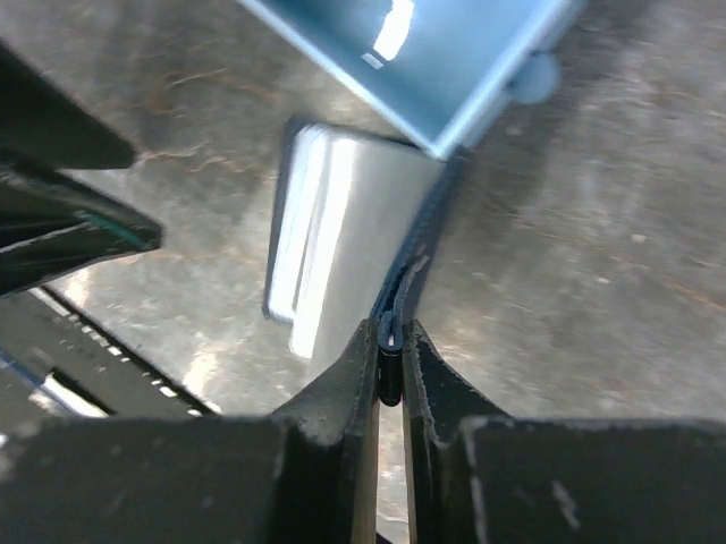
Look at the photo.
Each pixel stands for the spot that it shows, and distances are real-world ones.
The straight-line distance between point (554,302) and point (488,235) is 4.4 centimetres.
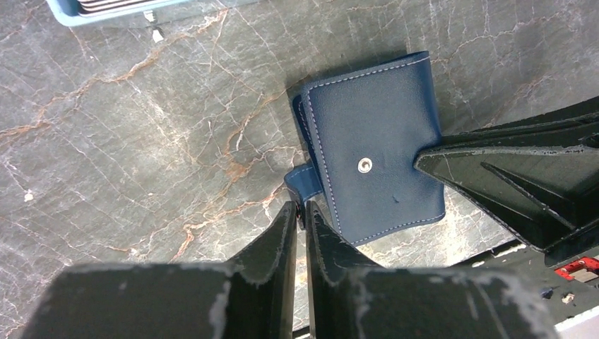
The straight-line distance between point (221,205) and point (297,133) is 6.2 centimetres.
